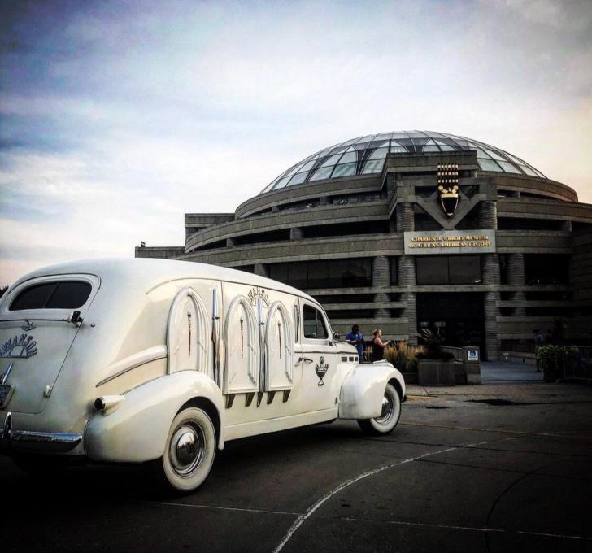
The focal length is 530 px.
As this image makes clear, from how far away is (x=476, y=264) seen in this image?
111 feet

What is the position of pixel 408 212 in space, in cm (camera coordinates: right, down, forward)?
(731, -414, 3419)

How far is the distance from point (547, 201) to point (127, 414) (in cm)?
3971

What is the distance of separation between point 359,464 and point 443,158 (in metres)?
33.7

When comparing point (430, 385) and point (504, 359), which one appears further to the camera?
point (504, 359)

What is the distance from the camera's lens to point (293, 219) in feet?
132

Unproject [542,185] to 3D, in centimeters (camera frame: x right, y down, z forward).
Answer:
(2060, -764, 4397)

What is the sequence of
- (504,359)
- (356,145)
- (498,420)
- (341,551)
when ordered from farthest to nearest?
(356,145)
(504,359)
(498,420)
(341,551)

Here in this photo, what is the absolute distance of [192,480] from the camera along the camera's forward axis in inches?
198

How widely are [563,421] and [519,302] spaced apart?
25.5 m

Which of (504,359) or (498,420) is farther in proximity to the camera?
(504,359)

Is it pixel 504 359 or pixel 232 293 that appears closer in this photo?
pixel 232 293

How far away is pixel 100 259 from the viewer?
5496 millimetres

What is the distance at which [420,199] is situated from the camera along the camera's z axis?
34.2 m

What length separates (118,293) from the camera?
5.02 meters

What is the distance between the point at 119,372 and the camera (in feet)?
15.4

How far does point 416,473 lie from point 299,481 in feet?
4.33

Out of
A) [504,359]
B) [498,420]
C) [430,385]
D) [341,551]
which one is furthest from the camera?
[504,359]

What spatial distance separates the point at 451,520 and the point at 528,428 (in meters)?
5.24

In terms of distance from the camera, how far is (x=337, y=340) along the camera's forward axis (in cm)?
834

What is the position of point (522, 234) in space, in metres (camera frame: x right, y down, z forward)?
(14.50, -2.68, 33.72)

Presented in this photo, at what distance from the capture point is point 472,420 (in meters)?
9.75

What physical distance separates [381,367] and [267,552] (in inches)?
212
